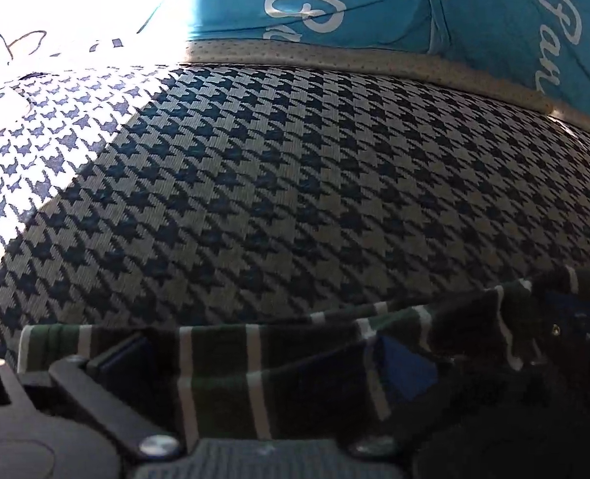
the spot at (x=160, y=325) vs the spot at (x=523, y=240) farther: the spot at (x=523, y=240)
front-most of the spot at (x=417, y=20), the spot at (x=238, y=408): the spot at (x=238, y=408)
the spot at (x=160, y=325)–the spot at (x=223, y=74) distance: 9.1in
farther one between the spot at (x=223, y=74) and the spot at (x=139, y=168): the spot at (x=223, y=74)
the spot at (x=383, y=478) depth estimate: 2.1in
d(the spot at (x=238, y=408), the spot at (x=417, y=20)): 14.5in
